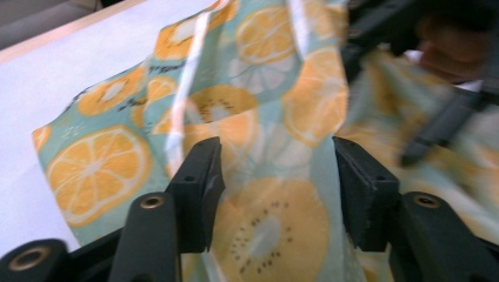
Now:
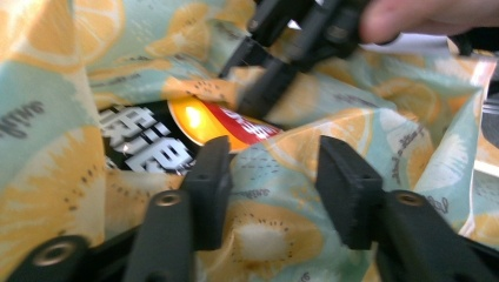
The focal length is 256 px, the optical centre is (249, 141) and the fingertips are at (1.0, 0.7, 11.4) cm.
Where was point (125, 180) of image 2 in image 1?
[278, 139]
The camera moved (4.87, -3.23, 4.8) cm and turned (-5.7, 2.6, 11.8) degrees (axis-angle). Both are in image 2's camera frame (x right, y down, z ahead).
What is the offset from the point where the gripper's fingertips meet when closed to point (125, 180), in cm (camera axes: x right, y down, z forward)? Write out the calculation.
Same point in image 1: (278, 139)
Lens distortion: small
Corrected for the turn = (278, 139) rotated by (5.7, -2.6, -11.8) degrees = (263, 109)
Shift in x = 263 - 125 = 138 px
Pixels from centre = 263 - 249 = 14 px
Depth = (focal length · move right - pixels from centre · move ahead) / shift = (256 · 4.87 - 14 · 4.8) / 138 = (1246.72 - 67.2) / 138 = 1179.52 / 138 = 8.5 cm
Right of the camera = (x - centre x) · depth / focal length = (125 - 249) · 8.5 / 256 = -4.1 cm
Down from the camera = (y - centre y) · depth / focal length = (180 - 141) · 8.5 / 256 = 1.3 cm
Offset = (right, down, depth) - fingertips = (-4.1, 1.3, 8.5) - (1.0, 0.7, 11.4) = (-5.1, 0.6, -2.9) cm
Would closing now pinch that exact spot? no
